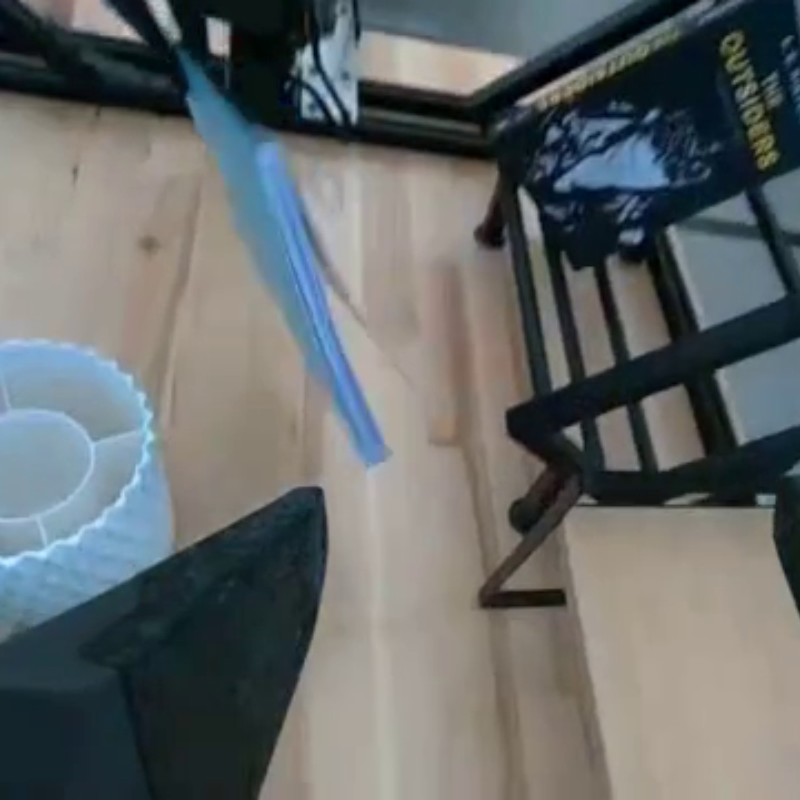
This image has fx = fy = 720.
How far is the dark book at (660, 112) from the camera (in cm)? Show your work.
Actual span ≈ 13.7 cm
Edges: (628, 43), (705, 208)
Span in the image = √((705 - 628)² + (208 - 43)²) = 182 px
Distance from the camera = focal length · actual span / span in the image = 720 · 13.7 / 182 = 54.2 cm
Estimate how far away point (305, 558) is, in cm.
9.4
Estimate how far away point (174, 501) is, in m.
0.451
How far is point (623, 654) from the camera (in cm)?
31.6
